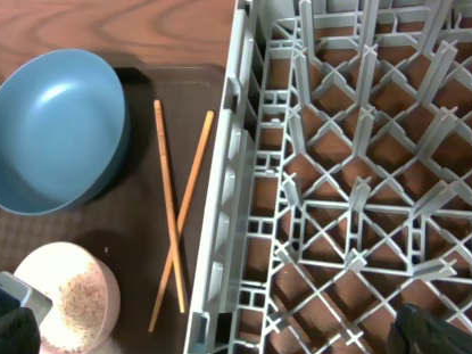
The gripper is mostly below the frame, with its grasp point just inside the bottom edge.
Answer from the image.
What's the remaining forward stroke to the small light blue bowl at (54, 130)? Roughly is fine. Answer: It's 39 cm.
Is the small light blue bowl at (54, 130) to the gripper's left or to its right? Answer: Left, I think.
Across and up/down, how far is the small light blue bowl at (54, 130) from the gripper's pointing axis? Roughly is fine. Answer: You'd move 20 cm to the left and 4 cm down.
